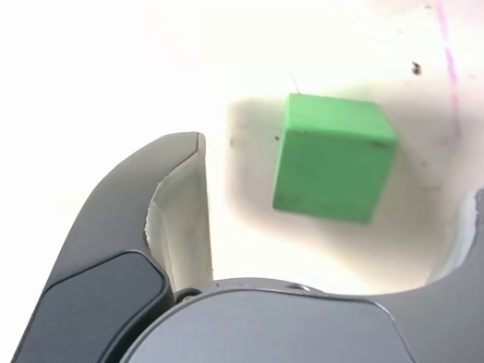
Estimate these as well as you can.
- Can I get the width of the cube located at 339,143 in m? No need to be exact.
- around 0.04 metres
